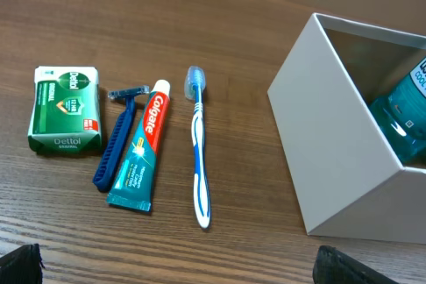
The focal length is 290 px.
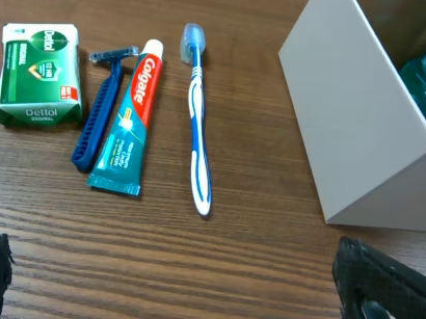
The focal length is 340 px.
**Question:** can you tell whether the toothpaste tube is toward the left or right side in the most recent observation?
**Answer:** left

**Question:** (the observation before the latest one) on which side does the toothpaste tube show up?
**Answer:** left

